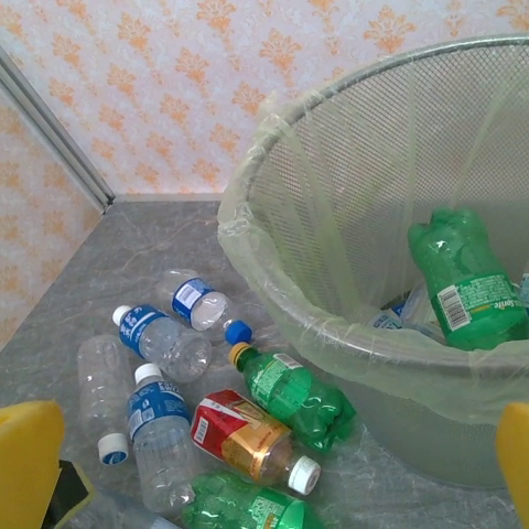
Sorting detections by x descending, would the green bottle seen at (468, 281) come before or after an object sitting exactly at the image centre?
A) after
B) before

B) before

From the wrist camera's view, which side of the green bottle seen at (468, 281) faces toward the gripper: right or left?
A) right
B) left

B) left

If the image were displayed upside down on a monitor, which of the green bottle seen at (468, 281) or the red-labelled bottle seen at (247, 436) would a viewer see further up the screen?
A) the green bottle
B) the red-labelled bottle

B) the red-labelled bottle

